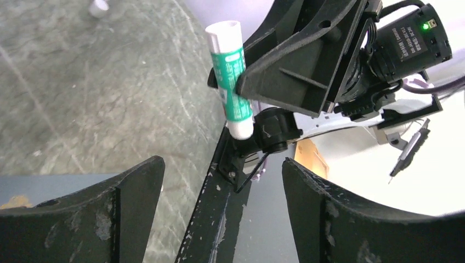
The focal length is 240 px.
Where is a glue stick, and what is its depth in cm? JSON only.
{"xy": [223, 31], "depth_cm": 12.0}
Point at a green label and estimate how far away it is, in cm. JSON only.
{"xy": [228, 61], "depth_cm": 12.8}
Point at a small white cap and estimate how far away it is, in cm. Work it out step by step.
Pixel: (241, 128)
Endpoints: (229, 131), (253, 127)
Span in the image = √((253 - 229)² + (131 - 127)²) = 24 px
Physical span ≈ 1.6 cm
Distance from the camera = focal length · physical span / span in the image = 240 · 1.6 / 24 = 16.0 cm
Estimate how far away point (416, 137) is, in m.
0.601
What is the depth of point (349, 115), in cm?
29.8
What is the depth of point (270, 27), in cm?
17.7
